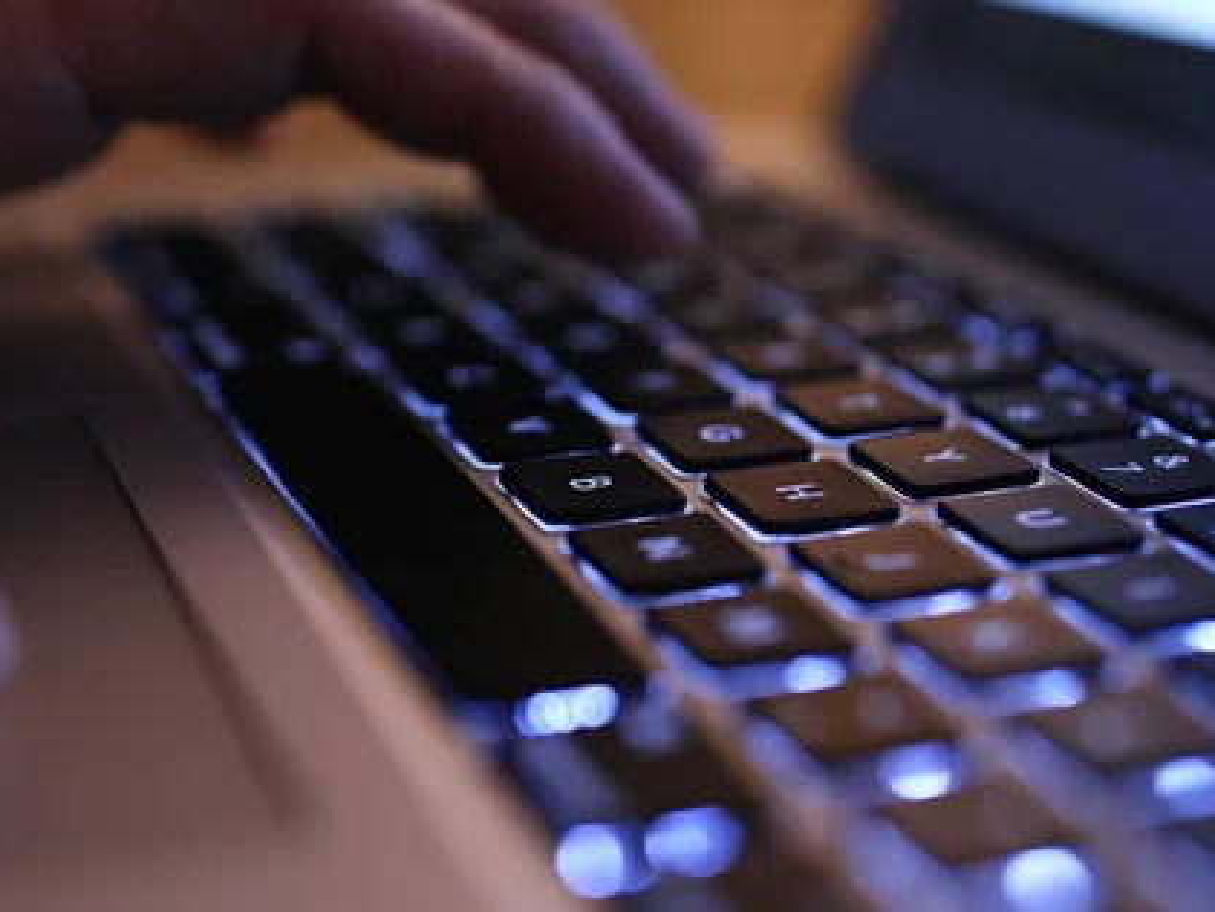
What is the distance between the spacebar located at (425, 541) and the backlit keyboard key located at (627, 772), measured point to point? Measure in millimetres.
They're about 49 mm apart.
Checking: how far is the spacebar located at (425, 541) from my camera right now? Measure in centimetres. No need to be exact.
Its depth is about 23 cm.
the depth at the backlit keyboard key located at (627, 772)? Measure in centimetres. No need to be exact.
I'd say 19 cm.
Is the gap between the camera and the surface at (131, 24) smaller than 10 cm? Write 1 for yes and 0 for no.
0
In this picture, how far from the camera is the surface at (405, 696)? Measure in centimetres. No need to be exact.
Somewhere near 20 cm.
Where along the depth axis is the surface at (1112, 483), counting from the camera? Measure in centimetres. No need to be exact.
About 24 cm.
